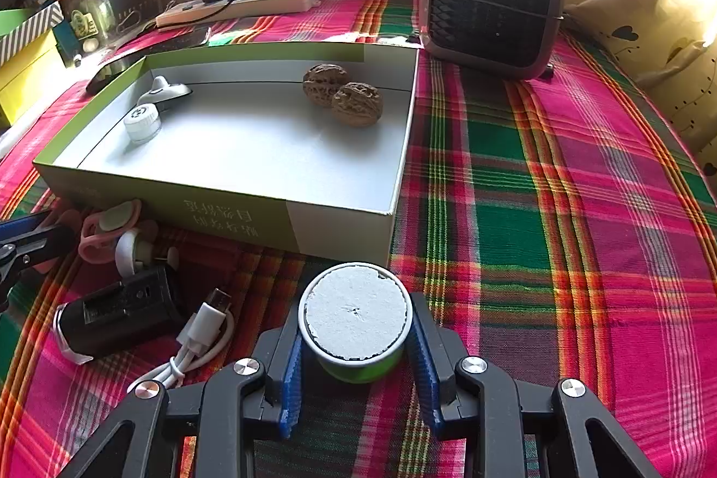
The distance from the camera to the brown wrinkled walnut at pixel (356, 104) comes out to 0.182 m.
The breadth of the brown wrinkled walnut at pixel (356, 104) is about 0.029 m.
